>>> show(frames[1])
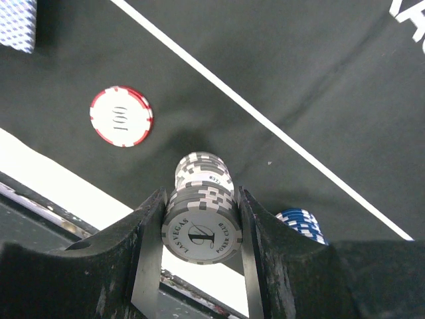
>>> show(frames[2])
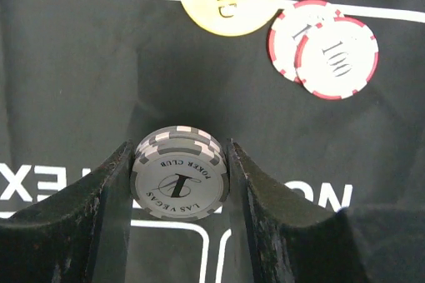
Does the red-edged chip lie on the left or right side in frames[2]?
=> right
